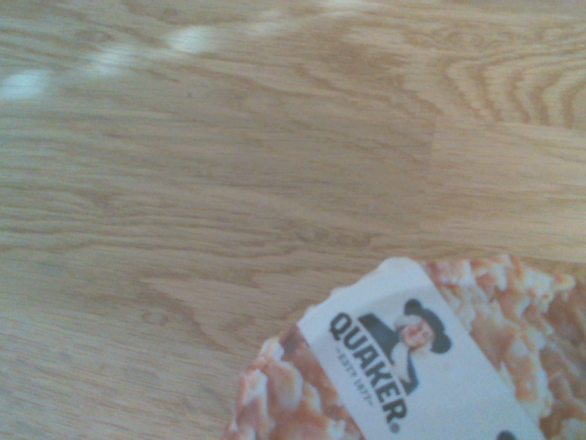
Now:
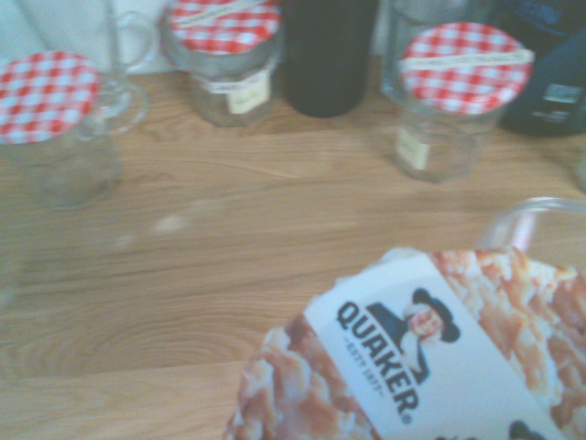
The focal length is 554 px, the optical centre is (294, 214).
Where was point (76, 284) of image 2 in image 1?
out of view
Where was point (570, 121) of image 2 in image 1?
out of view
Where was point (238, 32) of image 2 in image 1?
out of view
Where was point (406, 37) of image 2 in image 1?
out of view
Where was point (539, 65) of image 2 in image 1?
out of view
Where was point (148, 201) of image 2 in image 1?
out of view
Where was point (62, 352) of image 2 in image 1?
[542, 84]
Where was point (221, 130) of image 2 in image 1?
out of view
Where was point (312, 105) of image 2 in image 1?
out of view
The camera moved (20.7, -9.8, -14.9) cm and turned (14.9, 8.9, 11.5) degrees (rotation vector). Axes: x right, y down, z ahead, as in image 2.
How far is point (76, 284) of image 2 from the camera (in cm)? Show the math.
In image 1: out of view, so can't triangulate
Depth ~ 40.5 cm
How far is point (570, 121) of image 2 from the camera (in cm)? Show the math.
In image 1: out of view, so can't triangulate
Depth ~ 43.9 cm
